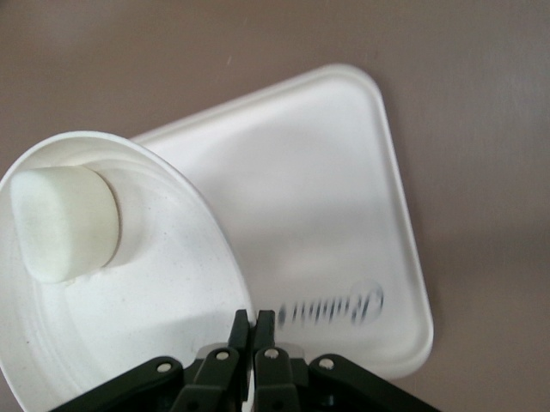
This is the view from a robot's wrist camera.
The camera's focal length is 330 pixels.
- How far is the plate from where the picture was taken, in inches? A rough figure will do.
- approx. 7 inches
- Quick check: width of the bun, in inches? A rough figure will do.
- approx. 2 inches
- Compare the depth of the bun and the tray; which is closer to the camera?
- the bun
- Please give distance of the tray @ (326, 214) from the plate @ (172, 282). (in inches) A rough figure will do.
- approx. 5 inches
